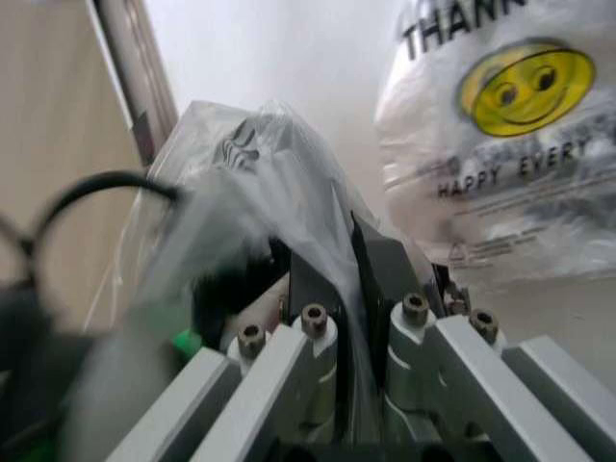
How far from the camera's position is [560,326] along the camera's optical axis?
0.390 m

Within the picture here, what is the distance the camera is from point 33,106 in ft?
5.172

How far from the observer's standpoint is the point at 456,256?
398mm

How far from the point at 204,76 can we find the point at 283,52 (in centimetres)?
26.8

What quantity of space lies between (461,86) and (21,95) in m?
2.004

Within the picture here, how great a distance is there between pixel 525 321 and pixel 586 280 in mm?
86

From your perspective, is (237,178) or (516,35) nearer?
(237,178)

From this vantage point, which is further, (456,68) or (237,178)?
(456,68)

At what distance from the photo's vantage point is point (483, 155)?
359 mm

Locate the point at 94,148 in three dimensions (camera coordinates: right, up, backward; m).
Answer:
(-1.249, 0.372, -1.853)

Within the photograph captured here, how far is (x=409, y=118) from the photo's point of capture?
0.398 m

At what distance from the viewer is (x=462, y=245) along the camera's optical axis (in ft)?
1.279

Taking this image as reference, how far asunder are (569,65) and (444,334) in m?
0.369

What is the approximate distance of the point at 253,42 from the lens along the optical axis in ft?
2.012

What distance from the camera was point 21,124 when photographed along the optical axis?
1534mm

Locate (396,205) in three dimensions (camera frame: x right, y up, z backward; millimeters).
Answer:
(128, 28, -439)

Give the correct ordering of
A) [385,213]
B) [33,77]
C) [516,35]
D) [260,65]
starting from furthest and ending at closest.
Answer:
1. [33,77]
2. [260,65]
3. [385,213]
4. [516,35]

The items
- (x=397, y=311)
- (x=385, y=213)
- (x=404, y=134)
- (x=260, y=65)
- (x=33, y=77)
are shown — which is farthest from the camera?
(x=33, y=77)

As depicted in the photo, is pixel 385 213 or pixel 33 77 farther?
pixel 33 77

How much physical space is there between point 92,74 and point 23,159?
1.816 ft

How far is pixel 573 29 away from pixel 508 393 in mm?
377

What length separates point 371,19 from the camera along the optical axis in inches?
17.65

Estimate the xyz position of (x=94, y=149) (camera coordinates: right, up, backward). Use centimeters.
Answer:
(-124.8, 36.8, -185.2)
